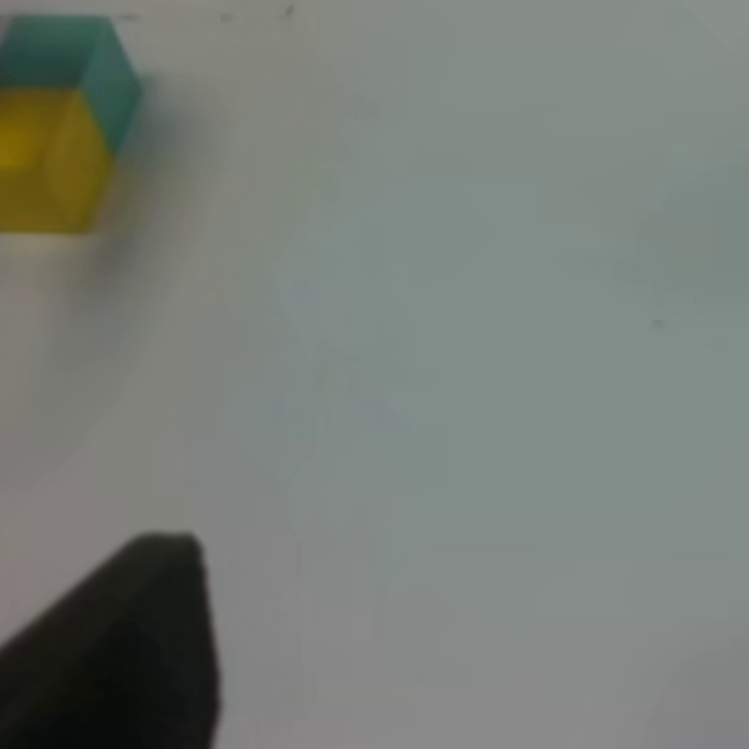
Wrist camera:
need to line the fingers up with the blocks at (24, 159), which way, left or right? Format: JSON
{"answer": "left"}
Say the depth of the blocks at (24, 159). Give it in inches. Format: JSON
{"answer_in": 17}
